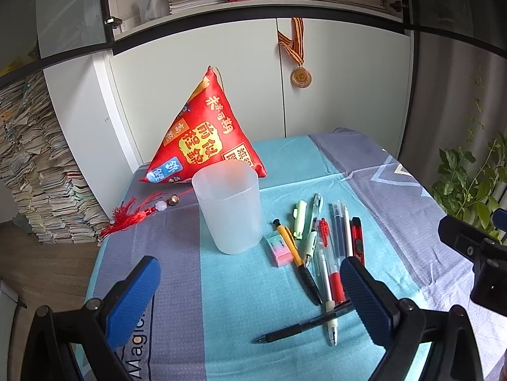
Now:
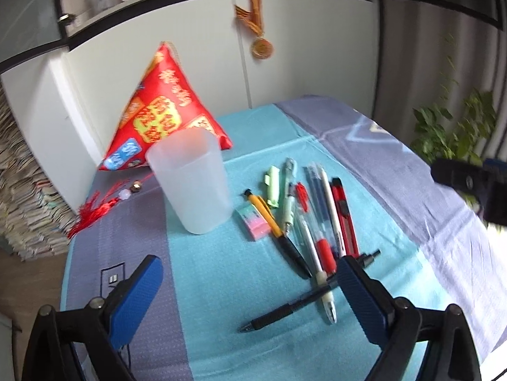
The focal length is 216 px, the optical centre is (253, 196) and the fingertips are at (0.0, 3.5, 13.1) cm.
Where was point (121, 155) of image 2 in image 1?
[163, 171]
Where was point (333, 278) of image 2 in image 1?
[340, 307]
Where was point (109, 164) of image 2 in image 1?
[151, 177]
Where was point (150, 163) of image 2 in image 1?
[193, 187]
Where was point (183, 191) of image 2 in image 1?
[223, 218]
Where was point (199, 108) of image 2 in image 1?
[240, 137]
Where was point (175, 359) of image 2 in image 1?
[193, 358]
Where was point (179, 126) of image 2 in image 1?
[220, 151]
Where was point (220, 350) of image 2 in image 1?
[234, 356]
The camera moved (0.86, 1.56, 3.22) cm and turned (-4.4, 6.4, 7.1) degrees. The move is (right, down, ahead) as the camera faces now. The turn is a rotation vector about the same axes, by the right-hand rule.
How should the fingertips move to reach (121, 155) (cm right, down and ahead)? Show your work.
Same point in image 1: (163, 171)
Lens distortion: too large to triangulate
Depth ≈ 26.0 cm
Right of the camera ≈ -18.5 cm
Down from the camera ≈ -5.8 cm
Offset = (right, down, depth) - fingertips = (-18.5, -5.8, 26.0) - (0.0, 3.5, 13.1) = (-18.5, -9.3, 12.9) cm
Between the fingers? no
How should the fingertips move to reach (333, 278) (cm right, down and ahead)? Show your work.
Same point in image 1: (340, 307)
Lens distortion: too large to triangulate
Depth ≈ 17.3 cm
Right of the camera ≈ 7.2 cm
Down from the camera ≈ 7.3 cm
Offset = (right, down, depth) - fingertips = (7.2, 7.3, 17.3) - (0.0, 3.5, 13.1) = (7.2, 3.8, 4.2) cm
Between the fingers? no
